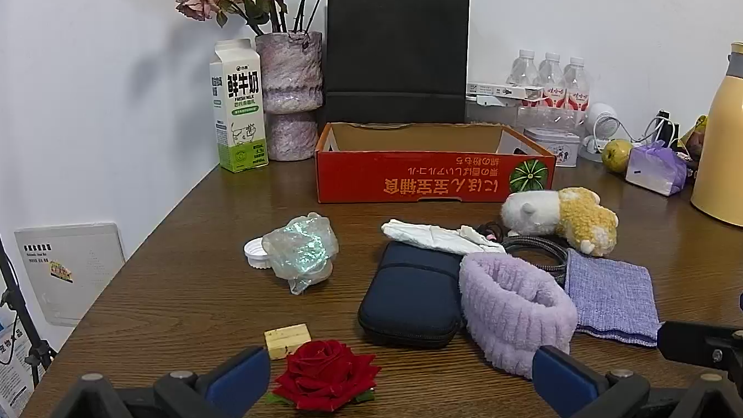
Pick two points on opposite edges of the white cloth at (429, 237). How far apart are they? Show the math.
Actual size ≈ 10.8 cm
Opposite edges: (383, 233), (500, 244)
Apparent size = √((500 − 383)² + (244 − 233)²) = 118 px
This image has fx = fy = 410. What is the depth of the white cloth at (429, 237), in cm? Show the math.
Distance = focal length × actual size ÷ apparent size = 410 × 10.8 ÷ 118 = 37.5 cm
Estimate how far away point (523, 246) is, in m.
0.42
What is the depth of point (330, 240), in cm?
33.8
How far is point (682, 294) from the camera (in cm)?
35.1
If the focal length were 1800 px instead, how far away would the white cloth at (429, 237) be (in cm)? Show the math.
Distance = focal length × actual size ÷ apparent size = 1800 × 10.8 ÷ 118 = 164.7 cm
